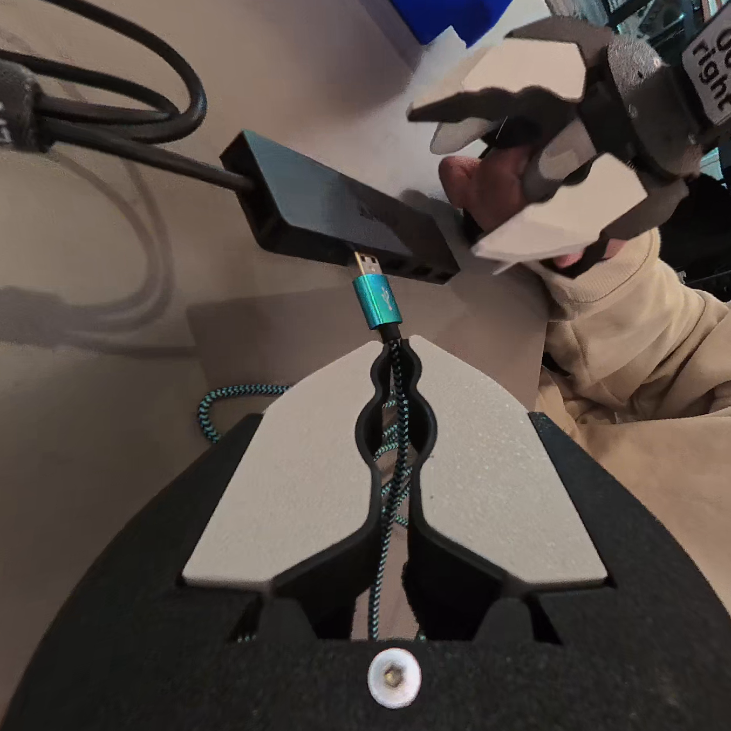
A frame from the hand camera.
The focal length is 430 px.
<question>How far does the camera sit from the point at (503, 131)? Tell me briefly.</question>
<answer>21.4 centimeters or so.</answer>
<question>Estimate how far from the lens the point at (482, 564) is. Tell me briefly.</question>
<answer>About 6.3 centimeters.</answer>
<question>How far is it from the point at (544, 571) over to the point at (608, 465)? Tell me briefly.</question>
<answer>Approximately 41.1 centimeters.</answer>
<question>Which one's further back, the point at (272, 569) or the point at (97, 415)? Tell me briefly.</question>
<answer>The point at (97, 415), by depth.</answer>
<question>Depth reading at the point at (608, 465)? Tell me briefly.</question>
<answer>It's roughly 40.6 centimeters from the lens.</answer>
